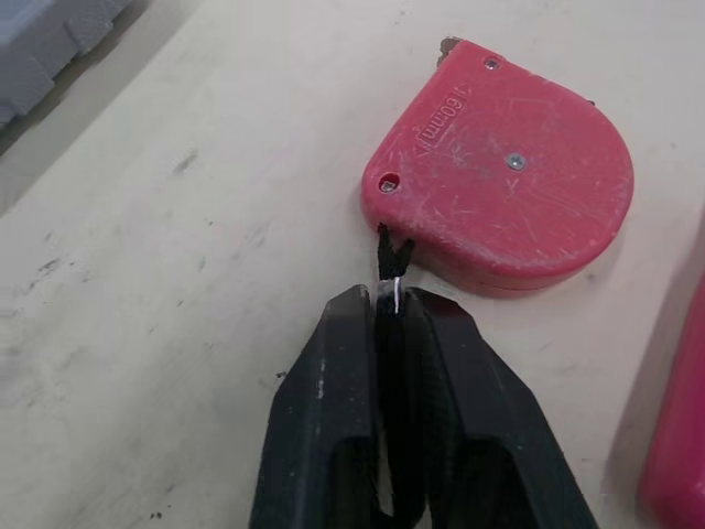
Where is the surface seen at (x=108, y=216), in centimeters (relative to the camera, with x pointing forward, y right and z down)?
(10.9, -6.2, -1.3)

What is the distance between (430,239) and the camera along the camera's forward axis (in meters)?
0.093

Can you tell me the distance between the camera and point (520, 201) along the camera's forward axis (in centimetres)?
9.5

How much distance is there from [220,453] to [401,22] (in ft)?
0.435

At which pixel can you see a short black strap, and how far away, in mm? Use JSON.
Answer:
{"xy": [391, 257], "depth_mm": 99}

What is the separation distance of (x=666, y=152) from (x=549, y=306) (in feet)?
0.197

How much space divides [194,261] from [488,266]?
0.069m

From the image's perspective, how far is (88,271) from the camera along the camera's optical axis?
0.103 metres

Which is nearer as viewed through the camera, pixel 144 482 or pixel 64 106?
pixel 144 482

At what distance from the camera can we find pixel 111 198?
0.363 feet

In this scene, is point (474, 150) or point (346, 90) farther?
point (346, 90)

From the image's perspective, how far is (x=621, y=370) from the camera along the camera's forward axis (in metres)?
0.095

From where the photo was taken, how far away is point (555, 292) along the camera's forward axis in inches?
4.03

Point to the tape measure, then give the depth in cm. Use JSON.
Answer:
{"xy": [507, 211], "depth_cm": 9.4}

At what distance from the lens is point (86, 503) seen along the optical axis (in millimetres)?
85

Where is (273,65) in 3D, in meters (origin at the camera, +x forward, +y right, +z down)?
(0.128, -0.024, -0.061)

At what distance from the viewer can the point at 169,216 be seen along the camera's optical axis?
0.109 meters

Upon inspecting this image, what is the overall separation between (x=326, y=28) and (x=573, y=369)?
120 millimetres
